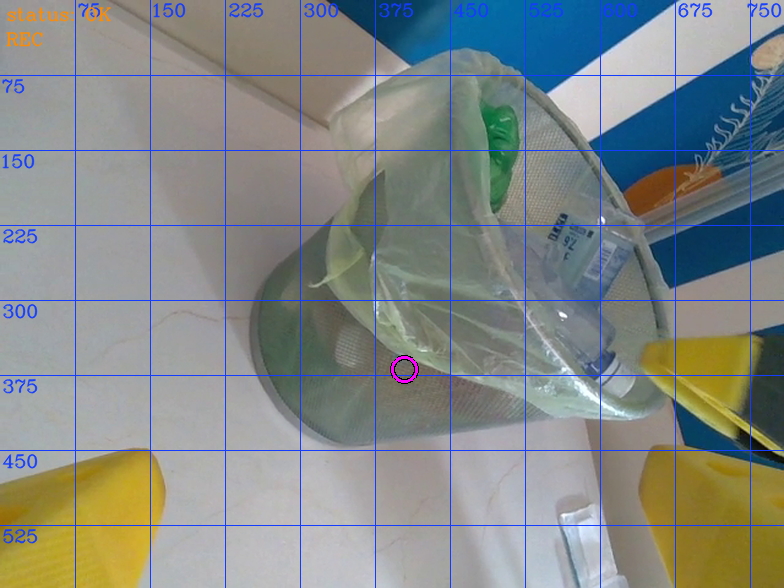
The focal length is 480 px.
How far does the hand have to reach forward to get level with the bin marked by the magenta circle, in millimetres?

203mm.

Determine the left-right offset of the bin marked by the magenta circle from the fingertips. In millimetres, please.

Right 5mm.

